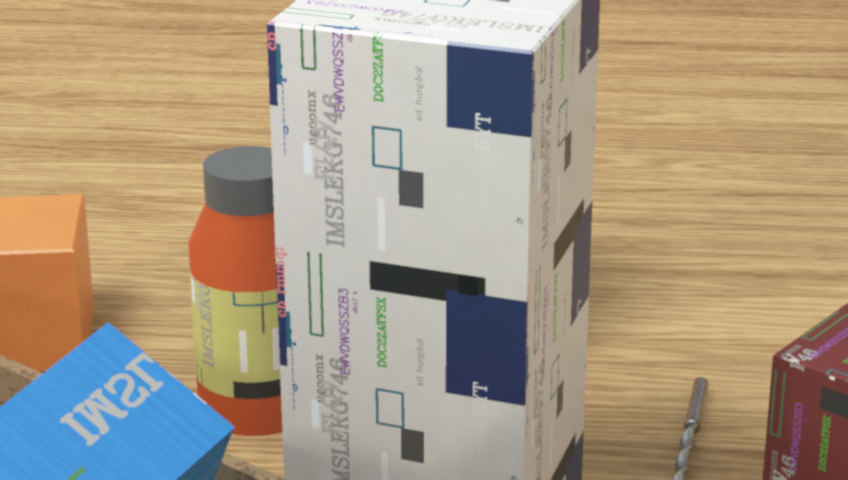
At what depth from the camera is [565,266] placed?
1.810 feet

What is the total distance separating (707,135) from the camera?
36.45 inches

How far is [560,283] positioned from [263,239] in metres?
0.136

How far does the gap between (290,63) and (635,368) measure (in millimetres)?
257

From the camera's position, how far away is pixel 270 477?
1.677ft

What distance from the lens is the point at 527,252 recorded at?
508 millimetres

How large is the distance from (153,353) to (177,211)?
0.130 metres

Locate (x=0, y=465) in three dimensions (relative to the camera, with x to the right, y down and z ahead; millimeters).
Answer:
(-92, 49, 419)

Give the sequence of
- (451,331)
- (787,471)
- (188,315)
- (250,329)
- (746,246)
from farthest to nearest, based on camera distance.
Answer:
1. (746,246)
2. (188,315)
3. (250,329)
4. (787,471)
5. (451,331)

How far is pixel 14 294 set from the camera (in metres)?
0.701

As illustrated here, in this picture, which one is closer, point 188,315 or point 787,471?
point 787,471

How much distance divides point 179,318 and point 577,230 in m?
0.243

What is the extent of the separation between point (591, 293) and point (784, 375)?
205mm

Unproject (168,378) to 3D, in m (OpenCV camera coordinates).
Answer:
(-0.059, 0.032, 0.446)

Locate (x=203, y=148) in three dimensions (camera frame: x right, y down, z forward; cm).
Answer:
(-10.4, -4.3, 91.3)

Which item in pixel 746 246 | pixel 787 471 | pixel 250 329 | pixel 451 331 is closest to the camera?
pixel 451 331

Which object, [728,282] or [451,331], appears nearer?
[451,331]

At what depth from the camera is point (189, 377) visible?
2.340 feet

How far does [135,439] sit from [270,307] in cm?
22.4

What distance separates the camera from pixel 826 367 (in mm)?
566

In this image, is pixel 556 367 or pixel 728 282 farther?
pixel 728 282

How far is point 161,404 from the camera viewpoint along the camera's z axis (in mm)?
441

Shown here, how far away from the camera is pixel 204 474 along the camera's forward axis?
0.447m
